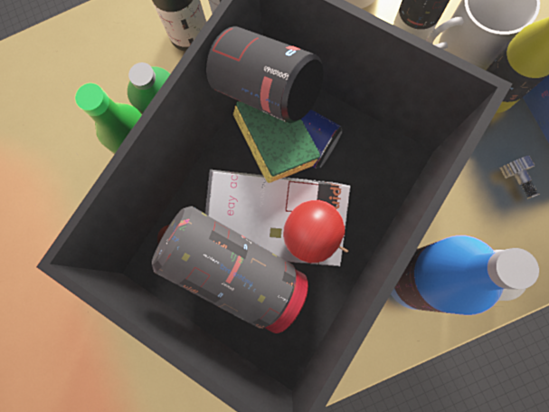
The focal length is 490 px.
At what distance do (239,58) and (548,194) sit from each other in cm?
47.1

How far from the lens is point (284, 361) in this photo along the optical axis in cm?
65.7

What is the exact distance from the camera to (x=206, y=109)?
2.054 feet

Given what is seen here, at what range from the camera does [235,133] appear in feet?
2.347

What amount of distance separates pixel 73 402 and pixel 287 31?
569 mm

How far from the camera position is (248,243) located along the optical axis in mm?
503

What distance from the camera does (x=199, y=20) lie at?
68.8 centimetres

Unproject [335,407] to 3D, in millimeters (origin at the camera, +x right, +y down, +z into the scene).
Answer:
(177, 596, 1487)

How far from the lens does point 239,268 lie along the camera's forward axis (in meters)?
0.481

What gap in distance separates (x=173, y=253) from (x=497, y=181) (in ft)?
1.551

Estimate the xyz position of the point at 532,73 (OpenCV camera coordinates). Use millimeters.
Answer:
(302, -156, 591)

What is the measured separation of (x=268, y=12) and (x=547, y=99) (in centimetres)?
38.6

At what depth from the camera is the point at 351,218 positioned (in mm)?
688

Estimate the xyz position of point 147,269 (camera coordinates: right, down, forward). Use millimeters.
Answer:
(-179, 89, 683)

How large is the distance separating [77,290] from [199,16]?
16.62 inches

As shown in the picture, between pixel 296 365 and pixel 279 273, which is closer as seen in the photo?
pixel 279 273

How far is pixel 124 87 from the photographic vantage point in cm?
73.7

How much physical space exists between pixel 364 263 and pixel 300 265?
8.5 cm

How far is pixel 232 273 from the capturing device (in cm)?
47.8
